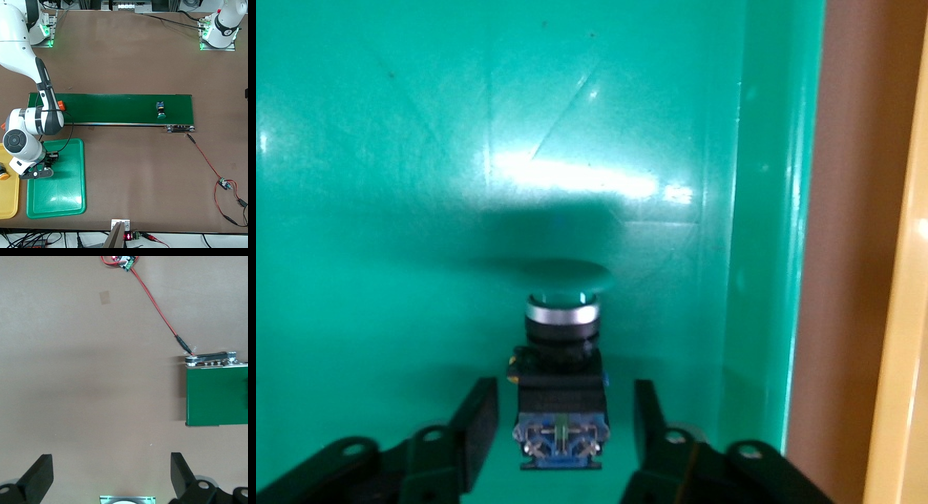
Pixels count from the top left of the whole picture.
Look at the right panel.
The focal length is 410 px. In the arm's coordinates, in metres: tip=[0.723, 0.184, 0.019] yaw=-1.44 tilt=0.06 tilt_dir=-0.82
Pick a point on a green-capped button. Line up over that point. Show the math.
Green-capped button: pixel (562, 372)
Spot straight below the gripper: (568, 401)
Offset right in the picture ~ -0.002 m
Offset up in the picture ~ 0.014 m
Picture right, in the arm's axes = (cos(yaw), sin(yaw)) = (cos(-1.44), sin(-1.44)) = (0.130, -0.991)
Picture up, in the arm's axes = (-sin(yaw), cos(yaw)) = (0.991, 0.130)
Move = offset right * picture right + offset up * picture up = -0.002 * (0.130, -0.991) + 0.014 * (0.991, 0.130) = (0.014, 0.004) m
Target = tip + move = (0.723, 0.184) + (0.014, 0.004) = (0.737, 0.188) m
Length of the move = sqrt(0.014**2 + 0.004**2) = 0.015 m
Lined up before the move (within 0.02 m)? 0.015 < 0.02, so yes
